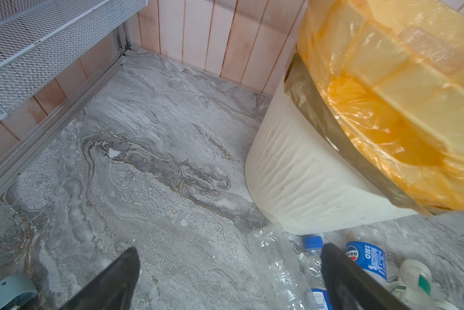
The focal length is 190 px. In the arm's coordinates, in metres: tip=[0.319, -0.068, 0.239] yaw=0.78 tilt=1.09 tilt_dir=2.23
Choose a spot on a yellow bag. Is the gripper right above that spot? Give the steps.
Yellow bag: at (400, 108)
Going straight down, the gripper lands at: (191, 279)
Gap right in the picture ≈ 0.106 m
Gap up in the picture ≈ 0.078 m
Picture right, in the arm's axes = (cos(yaw), sin(yaw)) = (cos(0.78), sin(0.78)) = (0.711, 0.703)
Picture up, in the arm's axes = (-sin(yaw), cos(yaw)) = (-0.703, 0.711)
Move = gap right × picture right + gap up × picture up = 0.106 × (0.711, 0.703) + 0.078 × (-0.703, 0.711) = (0.021, 0.130) m
Goal = tip + move = (0.319, -0.068) + (0.021, 0.130) = (0.340, 0.062) m
Length of the move = √(0.021² + 0.130²) = 0.132 m
Lined up (within 0.02 m)? 0.132 ≥ 0.02, so no
